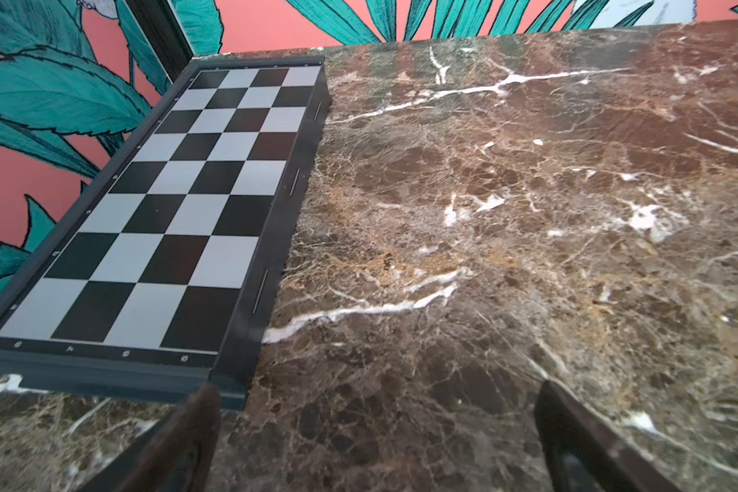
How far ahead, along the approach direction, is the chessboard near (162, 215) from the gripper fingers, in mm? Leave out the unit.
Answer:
102
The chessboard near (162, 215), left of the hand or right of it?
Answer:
left
